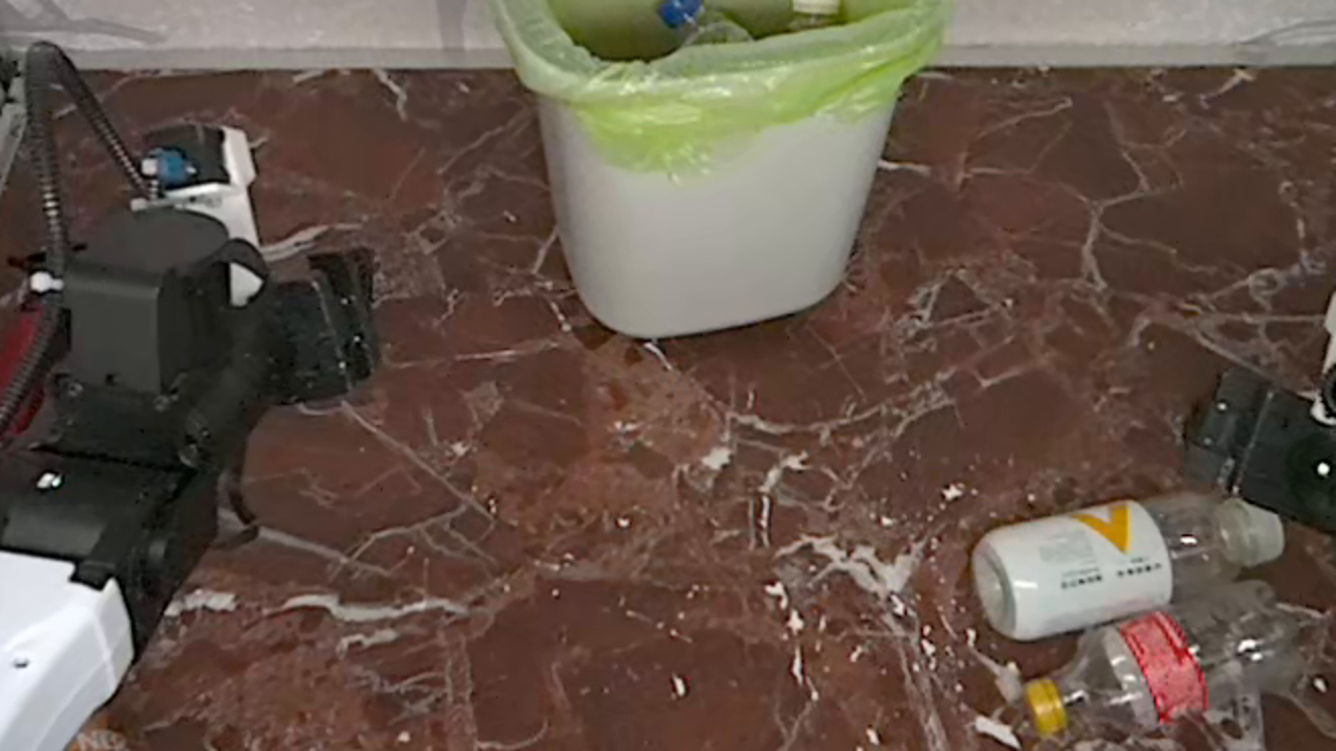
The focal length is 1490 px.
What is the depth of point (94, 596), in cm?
53.7
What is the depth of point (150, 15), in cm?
125.1
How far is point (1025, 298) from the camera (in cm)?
109.5
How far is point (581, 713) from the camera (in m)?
0.90
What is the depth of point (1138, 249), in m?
1.12
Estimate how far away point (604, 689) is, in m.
0.90
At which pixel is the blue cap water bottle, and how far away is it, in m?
(687, 7), 1.060 m
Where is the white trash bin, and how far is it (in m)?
(758, 233), 1.058 m
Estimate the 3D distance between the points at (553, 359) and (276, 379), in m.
0.37
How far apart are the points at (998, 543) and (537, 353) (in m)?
0.34
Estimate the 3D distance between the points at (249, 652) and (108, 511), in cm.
38.9
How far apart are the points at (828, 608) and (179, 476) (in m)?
0.48
